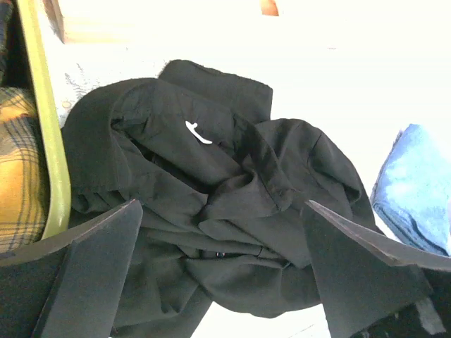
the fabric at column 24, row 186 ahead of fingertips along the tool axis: 0.007 meters.
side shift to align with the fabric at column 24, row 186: Left 0.106 meters.
